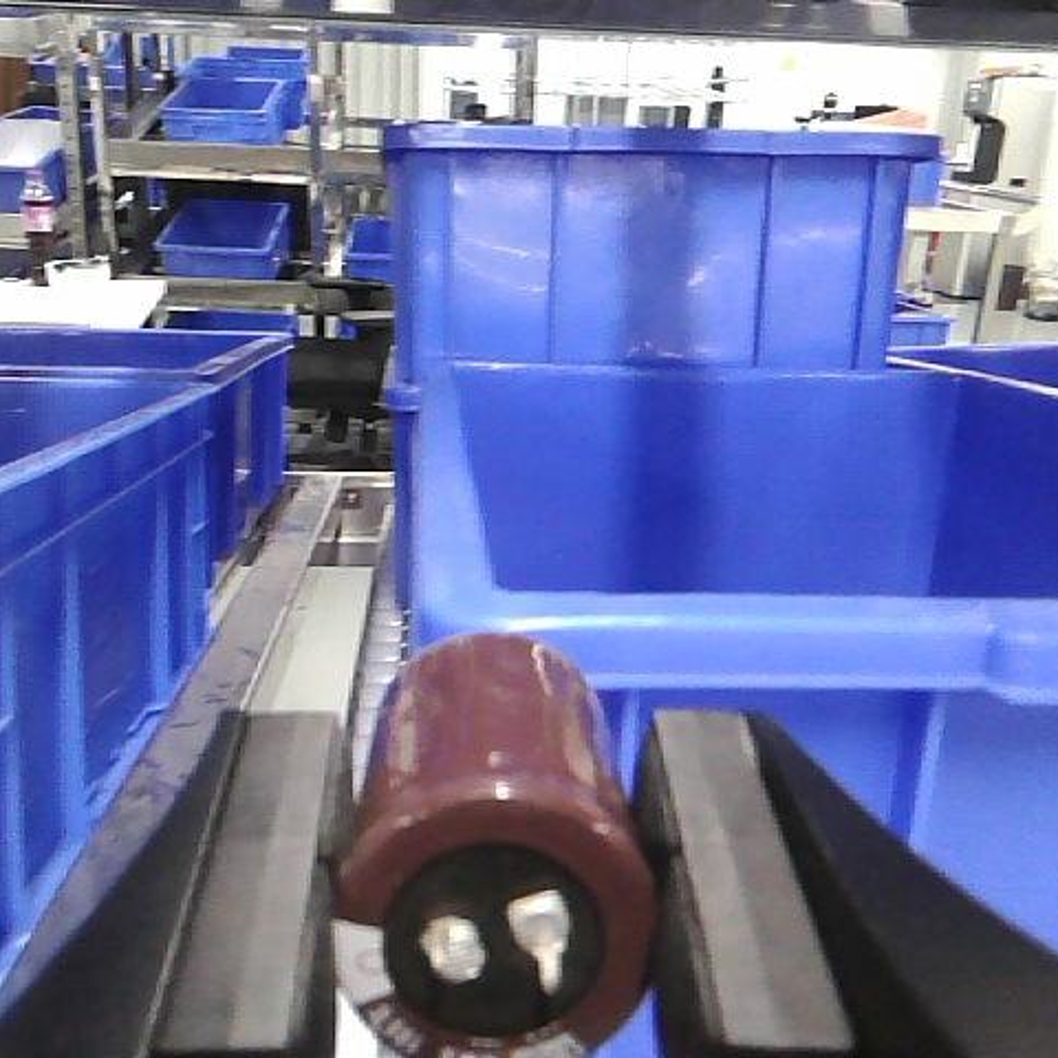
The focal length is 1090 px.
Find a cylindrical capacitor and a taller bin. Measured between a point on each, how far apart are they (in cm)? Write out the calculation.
Cylindrical capacitor: pixel (492, 761), depth ~ 9.6 cm
Taller bin: pixel (657, 243), depth ~ 68.7 cm
Offset across the image ~ 21.0 cm
Depth offset = 68.7 - 9.6 = 59.1 cm
Total distance = sqrt(offset across the image**2 + depth offset**2) = sqrt(21.0**2 + 59.1**2) = 62.7 cm
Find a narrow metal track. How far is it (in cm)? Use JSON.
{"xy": [276, 589], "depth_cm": 75.5}
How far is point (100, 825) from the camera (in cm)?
43.5
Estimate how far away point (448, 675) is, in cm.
11.5
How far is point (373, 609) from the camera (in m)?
0.782
